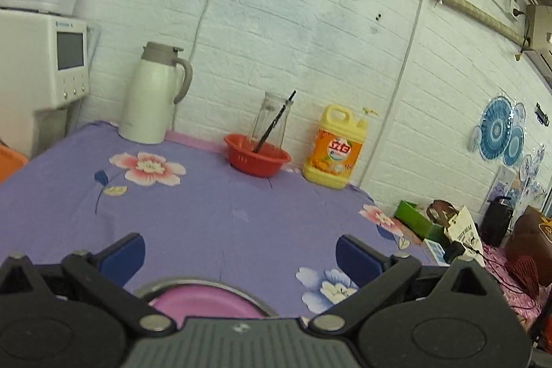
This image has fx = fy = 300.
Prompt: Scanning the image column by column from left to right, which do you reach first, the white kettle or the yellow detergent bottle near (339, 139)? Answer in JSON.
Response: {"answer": "the white kettle"}

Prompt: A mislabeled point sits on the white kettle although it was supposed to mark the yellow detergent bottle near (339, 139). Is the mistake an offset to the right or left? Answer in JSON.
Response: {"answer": "left"}

